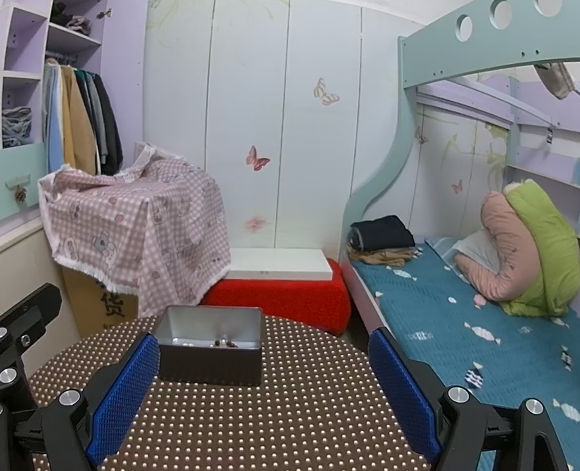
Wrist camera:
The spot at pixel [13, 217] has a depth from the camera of 0.72 m.
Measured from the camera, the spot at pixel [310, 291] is 1.40 m away.
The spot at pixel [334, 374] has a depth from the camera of 0.39 m.
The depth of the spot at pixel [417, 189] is 1.67 m.
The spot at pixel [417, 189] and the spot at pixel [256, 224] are 0.98 m apart.
